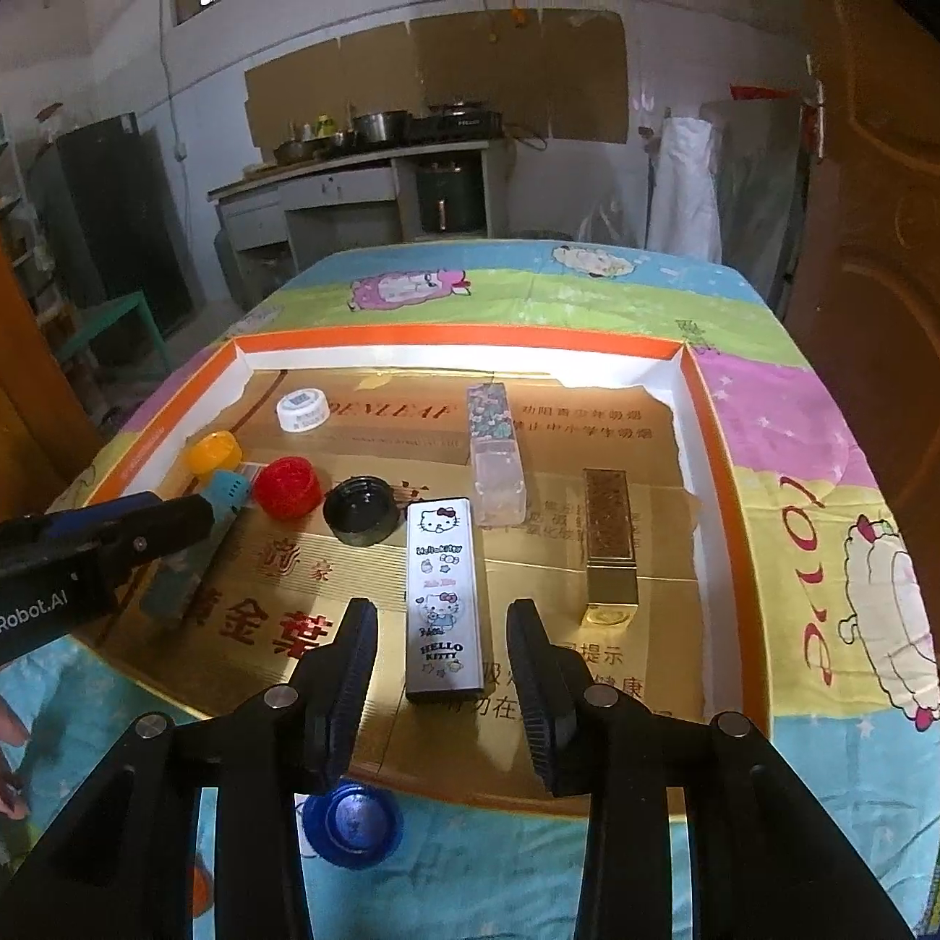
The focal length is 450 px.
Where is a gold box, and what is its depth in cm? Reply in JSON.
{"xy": [607, 541], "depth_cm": 14.9}
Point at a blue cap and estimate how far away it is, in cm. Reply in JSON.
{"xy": [352, 821], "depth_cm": 10.9}
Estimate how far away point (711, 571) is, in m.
0.150
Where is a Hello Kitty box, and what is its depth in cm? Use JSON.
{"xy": [444, 594], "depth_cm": 15.0}
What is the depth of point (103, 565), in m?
0.094
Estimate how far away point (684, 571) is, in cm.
15.6
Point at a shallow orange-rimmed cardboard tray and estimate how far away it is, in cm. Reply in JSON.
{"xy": [719, 465], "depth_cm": 16.0}
